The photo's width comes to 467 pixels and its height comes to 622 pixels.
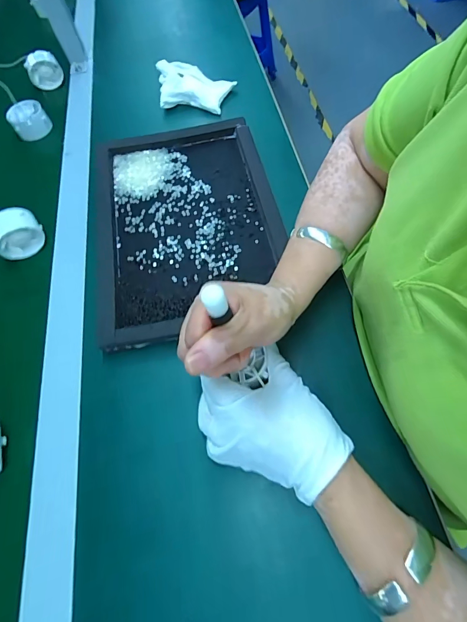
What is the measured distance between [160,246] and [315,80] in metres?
1.703

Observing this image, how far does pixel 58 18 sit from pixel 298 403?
759 millimetres

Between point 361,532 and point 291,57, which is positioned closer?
point 361,532

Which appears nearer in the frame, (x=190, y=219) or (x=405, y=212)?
(x=405, y=212)

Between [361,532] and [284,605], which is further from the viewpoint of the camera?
[284,605]

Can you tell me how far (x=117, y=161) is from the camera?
460 millimetres

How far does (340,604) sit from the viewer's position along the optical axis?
0.394 meters

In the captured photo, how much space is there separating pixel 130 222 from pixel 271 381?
257 mm

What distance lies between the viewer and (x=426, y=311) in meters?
0.212

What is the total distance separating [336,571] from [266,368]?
0.245 meters

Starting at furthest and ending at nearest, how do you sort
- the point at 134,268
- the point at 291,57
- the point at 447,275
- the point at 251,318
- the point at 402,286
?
the point at 291,57 > the point at 134,268 > the point at 251,318 > the point at 402,286 > the point at 447,275

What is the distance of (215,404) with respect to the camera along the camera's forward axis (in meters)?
0.301

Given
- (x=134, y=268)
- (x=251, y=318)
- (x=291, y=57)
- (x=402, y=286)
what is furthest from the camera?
(x=291, y=57)

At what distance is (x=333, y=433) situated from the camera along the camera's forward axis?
28.8 centimetres

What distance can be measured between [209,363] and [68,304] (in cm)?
28.6

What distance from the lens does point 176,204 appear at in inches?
16.77

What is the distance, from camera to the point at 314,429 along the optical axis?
28.6 centimetres

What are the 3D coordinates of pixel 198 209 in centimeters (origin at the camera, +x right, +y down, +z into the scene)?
(-4.4, -13.3, 42.2)

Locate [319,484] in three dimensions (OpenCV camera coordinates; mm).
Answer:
(64, 120, 282)

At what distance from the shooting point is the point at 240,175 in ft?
1.427

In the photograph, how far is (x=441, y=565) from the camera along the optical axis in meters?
0.266

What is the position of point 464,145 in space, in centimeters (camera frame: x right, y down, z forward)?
(13.9, -10.1, 18.7)

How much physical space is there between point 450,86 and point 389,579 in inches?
12.74
